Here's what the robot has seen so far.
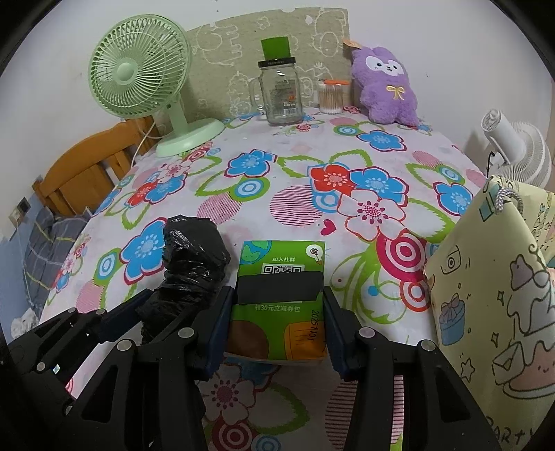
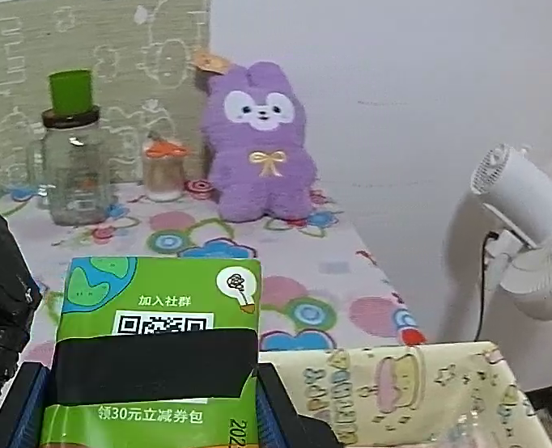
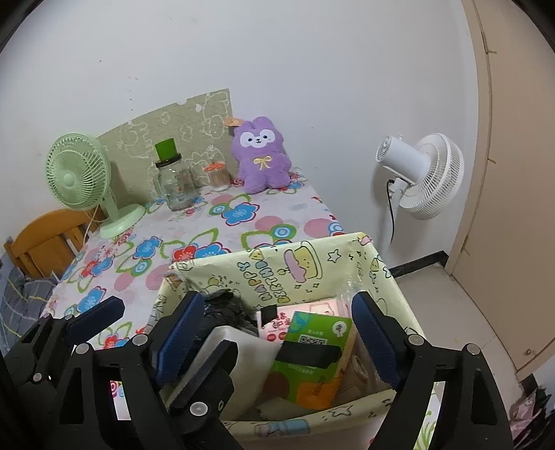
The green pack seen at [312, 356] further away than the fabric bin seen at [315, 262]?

no

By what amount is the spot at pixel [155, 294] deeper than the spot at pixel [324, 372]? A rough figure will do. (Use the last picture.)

The spot at pixel [155, 294] sits 18 centimetres further back.

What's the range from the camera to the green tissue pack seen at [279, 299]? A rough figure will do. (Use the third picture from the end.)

About 10 centimetres.

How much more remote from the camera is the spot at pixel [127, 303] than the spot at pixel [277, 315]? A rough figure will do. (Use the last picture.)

About 9 centimetres further away.

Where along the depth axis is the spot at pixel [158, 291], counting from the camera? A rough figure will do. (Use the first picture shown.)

Its depth is about 13 centimetres.

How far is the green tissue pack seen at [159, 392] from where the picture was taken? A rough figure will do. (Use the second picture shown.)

It's 10 centimetres away.

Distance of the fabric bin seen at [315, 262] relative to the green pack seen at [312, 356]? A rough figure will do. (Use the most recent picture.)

approx 9 centimetres

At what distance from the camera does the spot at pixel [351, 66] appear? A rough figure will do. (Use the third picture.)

Its depth is about 53 centimetres.

